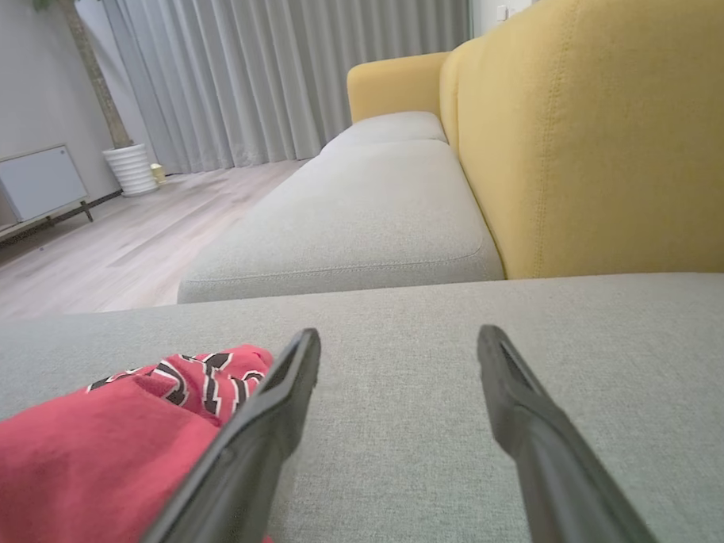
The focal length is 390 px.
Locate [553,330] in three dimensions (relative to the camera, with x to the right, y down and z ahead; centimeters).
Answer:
(16.6, 5.1, 32.2)

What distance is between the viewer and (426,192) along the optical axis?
0.848 meters

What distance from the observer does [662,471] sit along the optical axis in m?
0.192

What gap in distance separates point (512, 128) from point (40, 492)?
2.001 ft

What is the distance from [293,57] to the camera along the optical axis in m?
3.534

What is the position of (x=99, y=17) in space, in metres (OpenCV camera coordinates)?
(-2.200, -2.130, 3.541)

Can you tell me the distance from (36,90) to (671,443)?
3804 mm

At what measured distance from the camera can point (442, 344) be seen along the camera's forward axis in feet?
1.065

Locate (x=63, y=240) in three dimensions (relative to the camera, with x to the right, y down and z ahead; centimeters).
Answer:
(-178.3, -18.0, 245.7)

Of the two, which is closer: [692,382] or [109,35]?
[692,382]

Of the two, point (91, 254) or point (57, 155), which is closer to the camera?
point (91, 254)

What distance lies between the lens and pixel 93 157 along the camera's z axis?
10.646ft

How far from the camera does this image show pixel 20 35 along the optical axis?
2760mm

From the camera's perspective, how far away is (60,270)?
193.7 cm

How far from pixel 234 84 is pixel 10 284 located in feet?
8.378

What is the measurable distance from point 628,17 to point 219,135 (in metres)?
4.018

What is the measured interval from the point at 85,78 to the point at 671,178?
400.5cm

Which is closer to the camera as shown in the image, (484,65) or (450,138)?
(484,65)

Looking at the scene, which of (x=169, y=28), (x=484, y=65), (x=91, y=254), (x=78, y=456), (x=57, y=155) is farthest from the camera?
(x=169, y=28)

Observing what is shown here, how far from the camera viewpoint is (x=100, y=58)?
11.372 ft

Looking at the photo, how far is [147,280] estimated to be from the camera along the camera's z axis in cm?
164.6

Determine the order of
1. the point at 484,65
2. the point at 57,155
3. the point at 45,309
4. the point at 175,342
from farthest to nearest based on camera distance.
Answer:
the point at 57,155 → the point at 45,309 → the point at 484,65 → the point at 175,342

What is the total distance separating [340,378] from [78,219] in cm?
327.5
